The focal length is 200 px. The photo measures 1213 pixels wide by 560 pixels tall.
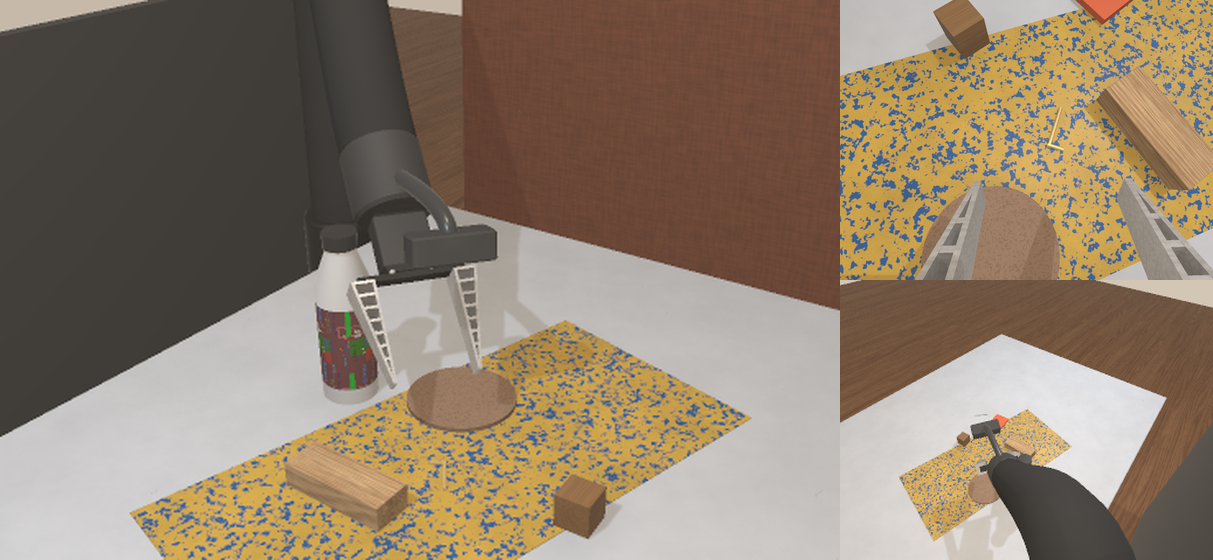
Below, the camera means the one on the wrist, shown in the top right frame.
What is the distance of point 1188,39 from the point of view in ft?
0.599

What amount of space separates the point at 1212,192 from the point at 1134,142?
7.4 centimetres

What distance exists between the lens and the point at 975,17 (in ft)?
0.502

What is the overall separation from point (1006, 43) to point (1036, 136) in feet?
0.297

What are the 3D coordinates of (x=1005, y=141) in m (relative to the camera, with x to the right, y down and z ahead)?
(-0.017, 0.001, 0.161)

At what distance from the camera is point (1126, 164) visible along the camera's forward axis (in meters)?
0.157

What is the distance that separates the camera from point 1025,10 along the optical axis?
0.619 ft

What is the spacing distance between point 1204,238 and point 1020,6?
25.3cm

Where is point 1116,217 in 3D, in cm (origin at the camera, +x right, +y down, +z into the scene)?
(6.9, 5.9, 14.9)

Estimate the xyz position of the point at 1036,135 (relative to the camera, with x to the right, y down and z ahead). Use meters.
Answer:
(0.008, -0.004, 0.162)

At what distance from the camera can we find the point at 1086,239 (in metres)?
0.145

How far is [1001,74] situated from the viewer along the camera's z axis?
173 mm

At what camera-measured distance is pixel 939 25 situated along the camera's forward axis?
184mm

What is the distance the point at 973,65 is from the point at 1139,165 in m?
0.164

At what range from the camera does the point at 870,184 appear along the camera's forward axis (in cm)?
15.3

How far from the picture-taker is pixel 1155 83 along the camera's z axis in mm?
173
